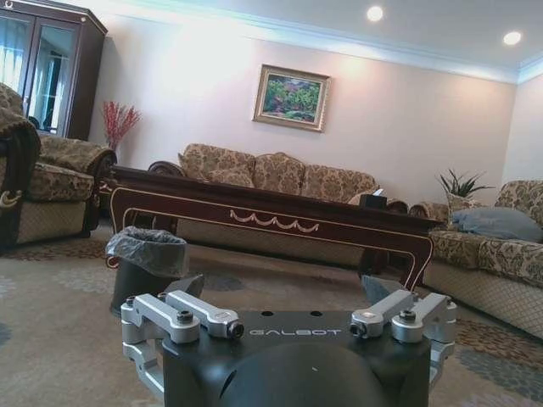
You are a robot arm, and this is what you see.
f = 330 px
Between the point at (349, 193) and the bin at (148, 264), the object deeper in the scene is the point at (349, 193).
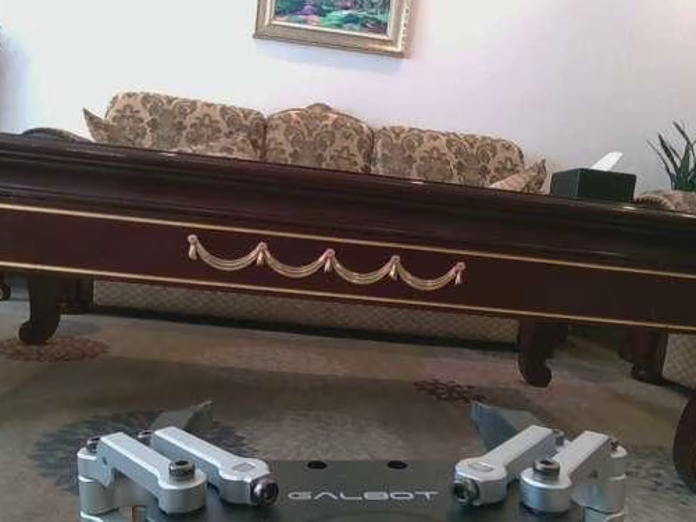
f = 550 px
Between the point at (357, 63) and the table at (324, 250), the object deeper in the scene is the point at (357, 63).
